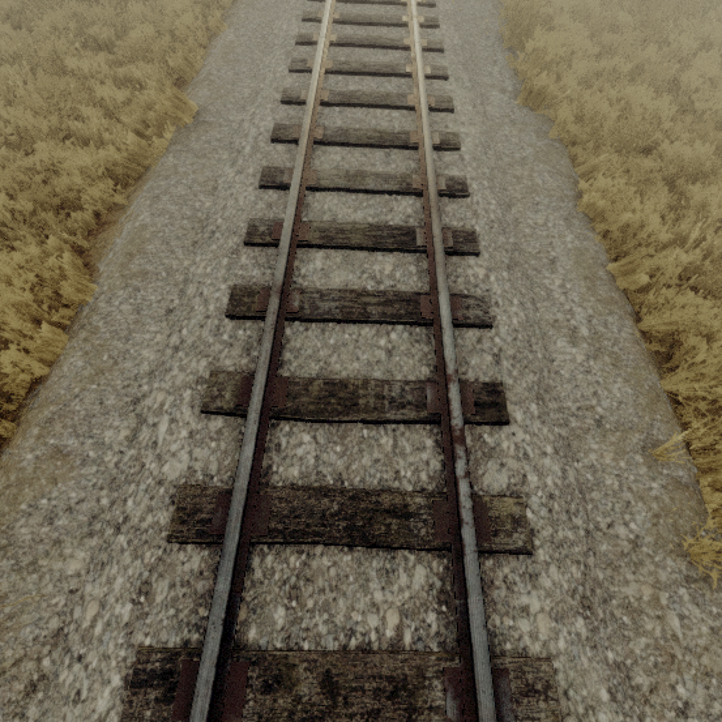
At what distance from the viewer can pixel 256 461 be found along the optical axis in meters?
3.08

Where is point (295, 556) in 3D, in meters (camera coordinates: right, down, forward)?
(-0.45, 1.34, 2.80)

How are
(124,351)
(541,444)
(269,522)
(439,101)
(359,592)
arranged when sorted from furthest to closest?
(439,101) > (124,351) > (541,444) > (269,522) > (359,592)

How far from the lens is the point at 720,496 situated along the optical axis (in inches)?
131

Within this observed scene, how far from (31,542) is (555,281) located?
205 inches

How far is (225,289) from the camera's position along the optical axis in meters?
4.14

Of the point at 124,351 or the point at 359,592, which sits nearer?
the point at 359,592

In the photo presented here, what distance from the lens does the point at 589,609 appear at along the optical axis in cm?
271

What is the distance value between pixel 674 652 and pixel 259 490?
118 inches

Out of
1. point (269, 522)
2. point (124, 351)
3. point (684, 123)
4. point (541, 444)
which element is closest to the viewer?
point (269, 522)

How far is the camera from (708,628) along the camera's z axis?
2755 millimetres

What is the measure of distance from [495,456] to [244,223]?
11.7ft

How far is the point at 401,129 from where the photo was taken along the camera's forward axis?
579 centimetres

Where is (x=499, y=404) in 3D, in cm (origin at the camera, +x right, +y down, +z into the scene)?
(115, 36, 344)

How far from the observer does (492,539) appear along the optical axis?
2.84 metres

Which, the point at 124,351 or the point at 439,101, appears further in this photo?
the point at 439,101

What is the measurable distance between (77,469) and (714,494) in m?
5.11

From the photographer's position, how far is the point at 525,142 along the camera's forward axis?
20.0 ft

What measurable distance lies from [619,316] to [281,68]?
6.22 meters

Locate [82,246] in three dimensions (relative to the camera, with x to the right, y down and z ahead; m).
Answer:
(-3.55, -1.45, 5.42)

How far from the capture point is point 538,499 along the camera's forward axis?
306 centimetres

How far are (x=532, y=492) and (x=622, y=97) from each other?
7.16 m

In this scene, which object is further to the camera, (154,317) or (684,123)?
(684,123)
